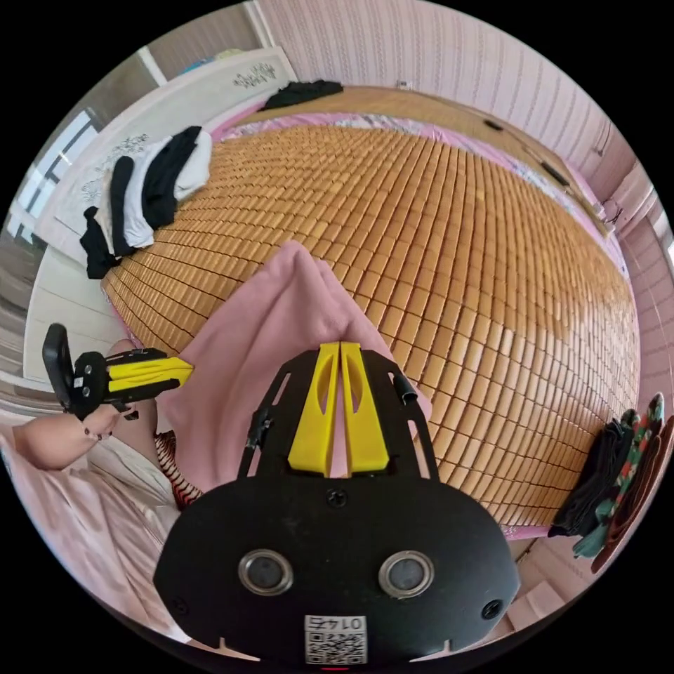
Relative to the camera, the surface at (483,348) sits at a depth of 0.22m.
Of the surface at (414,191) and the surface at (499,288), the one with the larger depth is the surface at (414,191).
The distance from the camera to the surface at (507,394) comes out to 0.21m.
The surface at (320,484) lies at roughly 0.05m from the camera.
